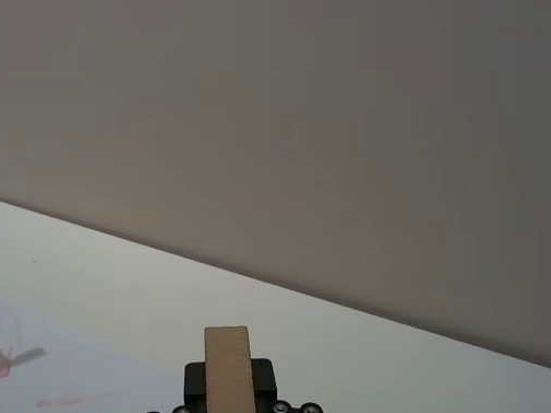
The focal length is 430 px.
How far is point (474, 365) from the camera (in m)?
0.33
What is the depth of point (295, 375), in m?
0.33
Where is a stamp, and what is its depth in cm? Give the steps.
Pixel: (229, 383)
Edges: (205, 396), (254, 393)
Apparent size = √((254 - 205)² + (396 - 393)²) = 49 px
Actual size ≈ 1.7 cm
Distance from the camera = focal length × actual size / apparent size = 430 × 1.7 / 49 = 14.9 cm
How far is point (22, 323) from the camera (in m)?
0.37
